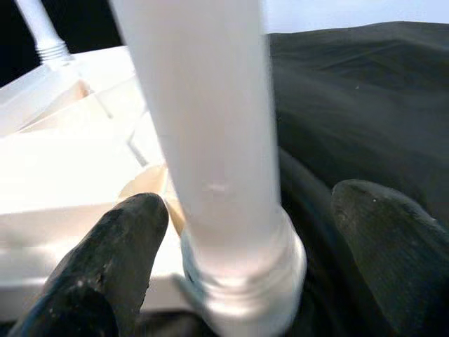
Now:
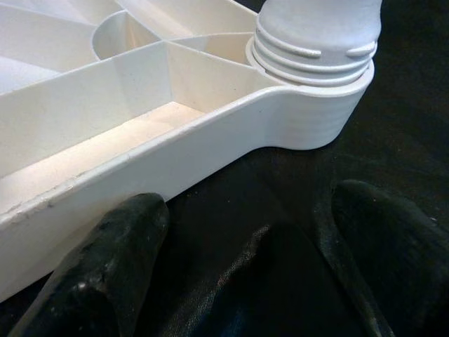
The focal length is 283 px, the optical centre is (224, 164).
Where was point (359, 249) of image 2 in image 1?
on the gripper
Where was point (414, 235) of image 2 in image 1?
on the gripper
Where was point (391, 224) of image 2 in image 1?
on the gripper
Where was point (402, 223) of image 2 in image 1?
on the gripper
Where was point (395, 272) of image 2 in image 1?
on the gripper
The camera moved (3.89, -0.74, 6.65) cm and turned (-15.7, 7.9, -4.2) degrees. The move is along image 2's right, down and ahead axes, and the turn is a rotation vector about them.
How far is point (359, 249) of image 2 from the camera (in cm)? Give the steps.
Same point in image 1: it moves with the camera, so can't triangulate
Depth by eye ≈ 8.1 cm
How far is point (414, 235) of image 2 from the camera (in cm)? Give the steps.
Same point in image 1: it moves with the camera, so can't triangulate
Depth by eye ≈ 6.4 cm
